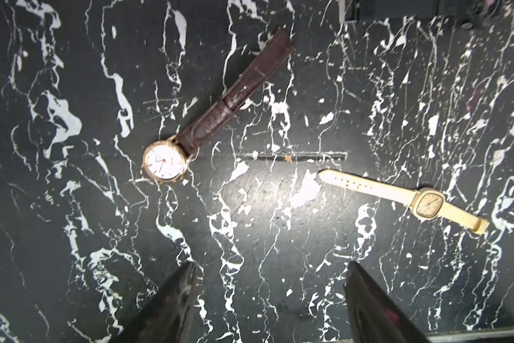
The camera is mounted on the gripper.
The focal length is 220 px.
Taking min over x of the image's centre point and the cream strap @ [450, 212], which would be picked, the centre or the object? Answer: the centre
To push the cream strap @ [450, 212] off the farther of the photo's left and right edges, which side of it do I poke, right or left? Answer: right
